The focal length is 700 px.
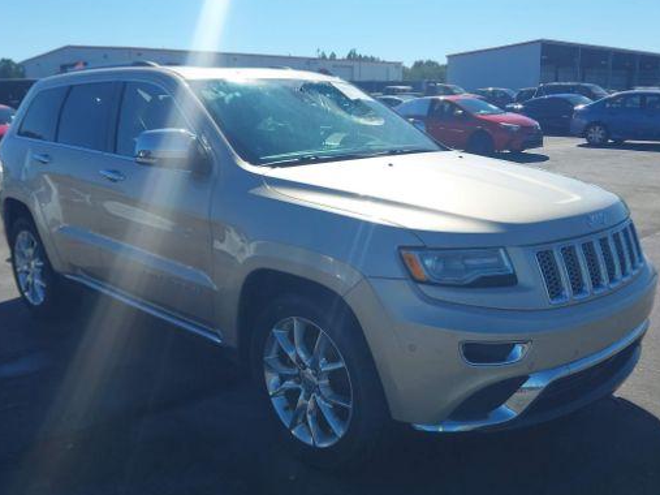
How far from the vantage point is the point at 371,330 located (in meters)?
2.92

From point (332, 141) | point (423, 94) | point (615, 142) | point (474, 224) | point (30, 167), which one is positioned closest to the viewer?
point (474, 224)

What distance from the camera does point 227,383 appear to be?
4.44 m

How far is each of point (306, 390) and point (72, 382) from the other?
1.87 m

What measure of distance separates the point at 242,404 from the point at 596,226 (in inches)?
87.5

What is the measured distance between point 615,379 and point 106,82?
12.2 feet

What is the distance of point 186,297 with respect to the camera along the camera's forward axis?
3967 mm

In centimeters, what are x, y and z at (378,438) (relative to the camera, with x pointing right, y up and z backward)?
(21, -85, -309)

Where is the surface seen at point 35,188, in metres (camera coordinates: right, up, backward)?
(-2.28, 0.46, -5.38)

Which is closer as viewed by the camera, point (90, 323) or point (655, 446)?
point (655, 446)

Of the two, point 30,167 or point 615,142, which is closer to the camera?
point 30,167

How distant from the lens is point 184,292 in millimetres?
3971

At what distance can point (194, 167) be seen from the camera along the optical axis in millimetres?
3746

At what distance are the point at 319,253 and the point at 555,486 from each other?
154 centimetres

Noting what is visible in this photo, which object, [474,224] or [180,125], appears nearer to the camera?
[474,224]

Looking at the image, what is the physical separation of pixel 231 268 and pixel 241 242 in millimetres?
169

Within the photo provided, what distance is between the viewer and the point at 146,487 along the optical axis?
10.8 feet

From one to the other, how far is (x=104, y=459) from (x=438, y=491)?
168 centimetres

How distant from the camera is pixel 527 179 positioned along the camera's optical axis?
12.4 ft

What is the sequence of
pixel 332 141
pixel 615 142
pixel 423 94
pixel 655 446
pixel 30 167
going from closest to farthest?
pixel 655 446
pixel 332 141
pixel 30 167
pixel 615 142
pixel 423 94

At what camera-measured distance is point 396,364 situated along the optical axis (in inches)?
113

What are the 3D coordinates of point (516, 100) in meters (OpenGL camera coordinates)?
(7.99, 6.28, -30.14)

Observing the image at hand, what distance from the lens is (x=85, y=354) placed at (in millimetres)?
4930
